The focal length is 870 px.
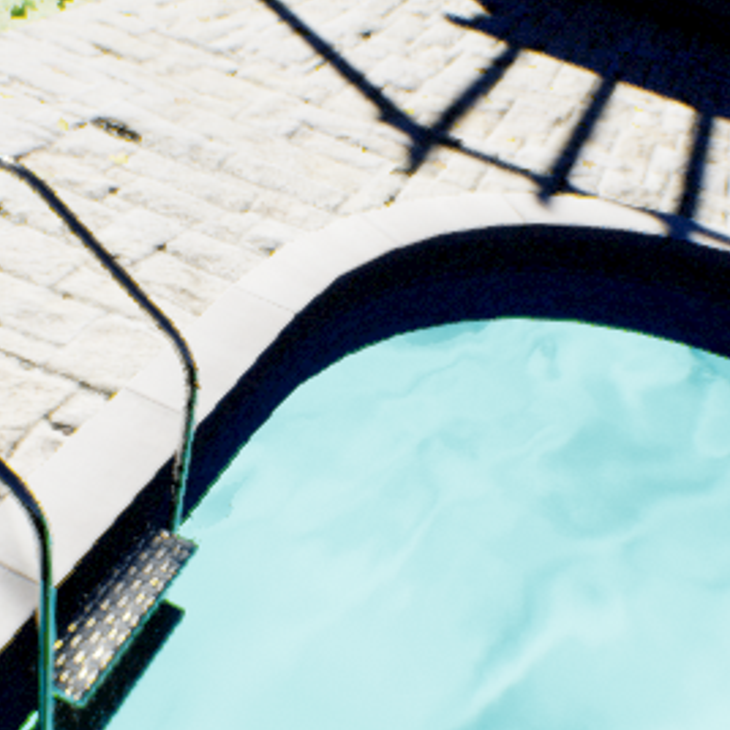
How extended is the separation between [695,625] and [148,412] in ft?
16.1

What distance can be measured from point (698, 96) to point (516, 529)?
3931 mm

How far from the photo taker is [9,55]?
505cm

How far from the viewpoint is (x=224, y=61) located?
5.75m

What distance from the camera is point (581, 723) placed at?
17.8 feet

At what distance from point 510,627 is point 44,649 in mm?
4303

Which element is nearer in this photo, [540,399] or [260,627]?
[260,627]

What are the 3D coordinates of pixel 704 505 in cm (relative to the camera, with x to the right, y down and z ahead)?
(238, 102, 626)

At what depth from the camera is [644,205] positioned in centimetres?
552

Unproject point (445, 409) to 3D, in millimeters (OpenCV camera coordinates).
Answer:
(511, 313, 5726)

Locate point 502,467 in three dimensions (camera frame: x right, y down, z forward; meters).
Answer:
(0.98, 0.76, 6.32)

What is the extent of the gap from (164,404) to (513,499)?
4.05 metres

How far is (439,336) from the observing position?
5217mm

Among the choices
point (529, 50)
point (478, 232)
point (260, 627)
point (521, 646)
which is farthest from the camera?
point (529, 50)

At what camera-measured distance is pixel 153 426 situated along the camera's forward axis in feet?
9.57

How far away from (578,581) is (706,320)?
2.11m

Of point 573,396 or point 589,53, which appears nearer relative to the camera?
point 573,396

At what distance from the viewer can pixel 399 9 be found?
298 inches

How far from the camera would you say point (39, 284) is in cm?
344

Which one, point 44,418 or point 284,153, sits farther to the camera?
point 284,153

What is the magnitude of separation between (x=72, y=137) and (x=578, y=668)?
450 centimetres

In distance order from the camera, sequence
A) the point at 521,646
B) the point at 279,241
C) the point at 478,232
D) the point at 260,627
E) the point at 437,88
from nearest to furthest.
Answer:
the point at 279,241 < the point at 478,232 < the point at 260,627 < the point at 521,646 < the point at 437,88

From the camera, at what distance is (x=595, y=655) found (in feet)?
19.3
